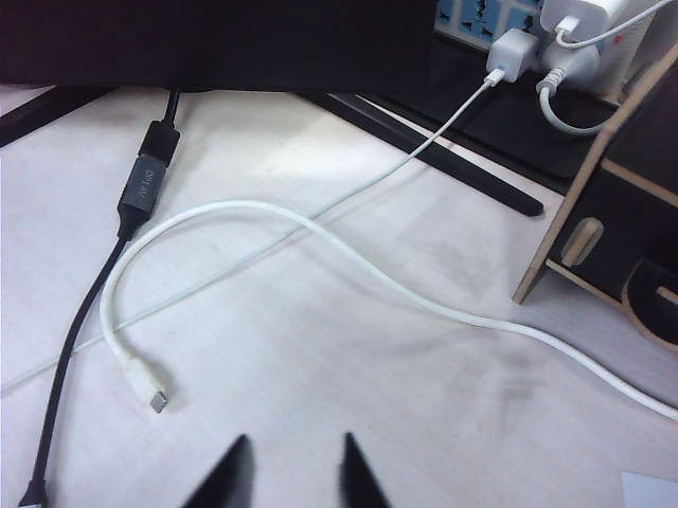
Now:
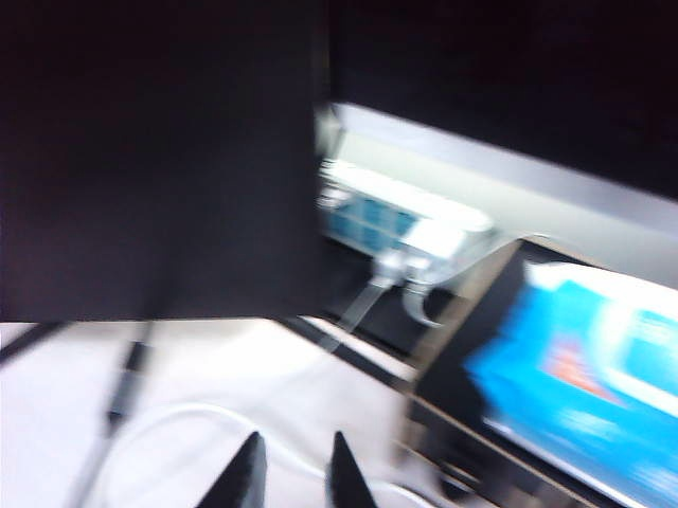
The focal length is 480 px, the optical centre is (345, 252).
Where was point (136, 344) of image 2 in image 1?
[158, 126]
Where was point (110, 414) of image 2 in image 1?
[126, 208]
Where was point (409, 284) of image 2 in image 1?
[529, 78]
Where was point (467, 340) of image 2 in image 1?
out of view
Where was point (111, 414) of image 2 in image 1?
[127, 208]
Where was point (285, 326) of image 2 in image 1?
[355, 125]
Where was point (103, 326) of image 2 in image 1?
[118, 111]
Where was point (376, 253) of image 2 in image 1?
[484, 39]
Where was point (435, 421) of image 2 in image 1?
[636, 205]
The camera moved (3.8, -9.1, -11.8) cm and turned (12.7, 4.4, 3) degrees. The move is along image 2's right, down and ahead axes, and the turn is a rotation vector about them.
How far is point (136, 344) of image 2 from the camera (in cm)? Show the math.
Match in image 1: (158, 126)
Lens distortion: small
With the camera's turn undone = (158, 126) rotated by (-12.7, -4.4, -3) degrees = (117, 244)
Disparity in y = 244 - 344 = -100 px
Pixels from centre = 244 - 252 = -8 px
Depth = (focal length * move down - pixels from centre * move ahead) / disparity = (480 * (-9.1) - (-8) * (-11.8)) / (-100) = (-4368 - 94.4) / (-100) = -4462.4 / (-100) = 44.6 cm
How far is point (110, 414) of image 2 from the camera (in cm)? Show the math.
Match in image 1: (126, 208)
Lens distortion: small
With the camera's turn undone = (126, 208) rotated by (-12.7, -4.4, -3) degrees = (79, 328)
Disparity in y = 328 - 414 = -86 px
Pixels from centre = 328 - 252 = 76 px
Depth = (focal length * move down - pixels from centre * move ahead) / disparity = (480 * (-9.1) - 76 * (-11.8)) / (-86) = (-4368 - (-896.8)) / (-86) = -3471.2 / (-86) = 40.4 cm
